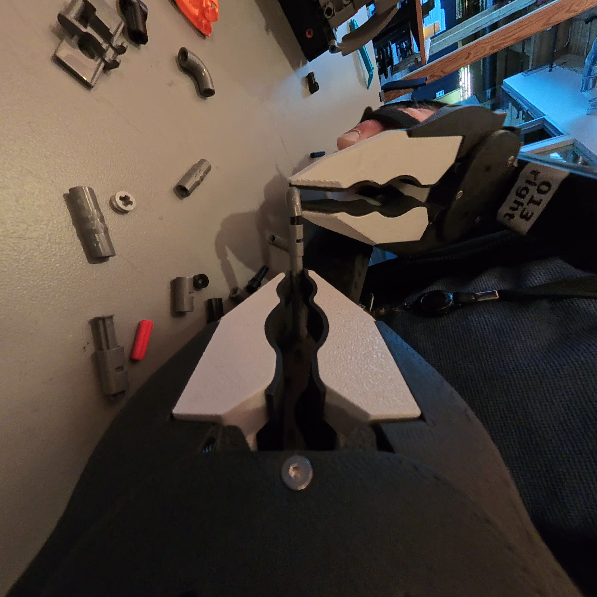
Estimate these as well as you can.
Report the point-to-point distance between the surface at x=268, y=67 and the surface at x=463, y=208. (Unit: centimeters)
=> approximately 18.4 centimeters
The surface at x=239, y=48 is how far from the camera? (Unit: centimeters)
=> approximately 17.0 centimeters
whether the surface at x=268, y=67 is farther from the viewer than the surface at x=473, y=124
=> yep
